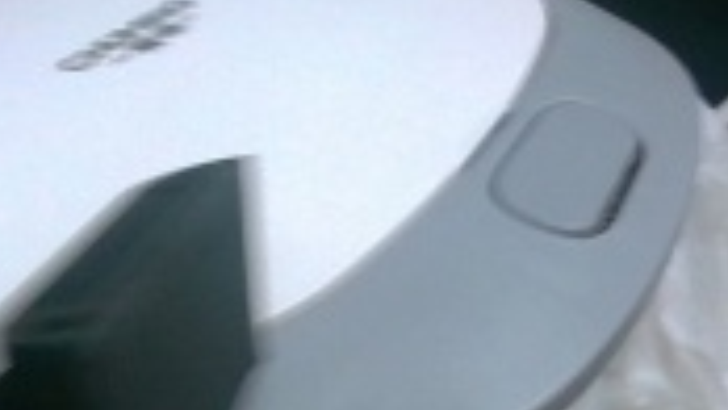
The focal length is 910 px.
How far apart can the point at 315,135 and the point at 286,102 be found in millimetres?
14

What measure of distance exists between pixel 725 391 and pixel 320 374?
91 mm

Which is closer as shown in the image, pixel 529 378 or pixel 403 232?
pixel 529 378

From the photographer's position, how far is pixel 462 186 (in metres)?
0.157

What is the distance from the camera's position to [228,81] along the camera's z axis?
185 mm

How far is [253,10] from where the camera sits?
0.695 ft

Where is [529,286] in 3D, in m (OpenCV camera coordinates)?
(0.026, 0.013, 0.139)

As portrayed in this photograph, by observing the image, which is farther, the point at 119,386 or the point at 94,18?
the point at 94,18

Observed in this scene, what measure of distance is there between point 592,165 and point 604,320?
3.9 cm

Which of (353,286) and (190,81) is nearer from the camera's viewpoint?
(353,286)

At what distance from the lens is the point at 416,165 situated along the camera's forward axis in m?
0.162

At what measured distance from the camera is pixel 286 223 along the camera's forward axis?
0.480 ft

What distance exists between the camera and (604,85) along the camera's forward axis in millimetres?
190

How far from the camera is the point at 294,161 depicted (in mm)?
163

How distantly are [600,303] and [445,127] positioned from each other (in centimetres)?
5.0

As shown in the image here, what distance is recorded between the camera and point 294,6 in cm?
21.3

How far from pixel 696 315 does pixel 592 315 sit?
4.7 centimetres

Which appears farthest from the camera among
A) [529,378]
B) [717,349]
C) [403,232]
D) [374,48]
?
[374,48]

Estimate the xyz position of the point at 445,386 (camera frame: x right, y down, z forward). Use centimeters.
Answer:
(1.2, 2.5, 12.5)

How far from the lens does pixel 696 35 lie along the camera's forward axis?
126.0 cm

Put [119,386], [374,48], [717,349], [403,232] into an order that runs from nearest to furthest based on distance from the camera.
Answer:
1. [119,386]
2. [403,232]
3. [717,349]
4. [374,48]

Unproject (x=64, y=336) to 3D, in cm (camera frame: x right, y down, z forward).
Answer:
(-2.1, 0.9, 6.8)

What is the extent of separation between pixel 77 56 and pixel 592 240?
113 millimetres
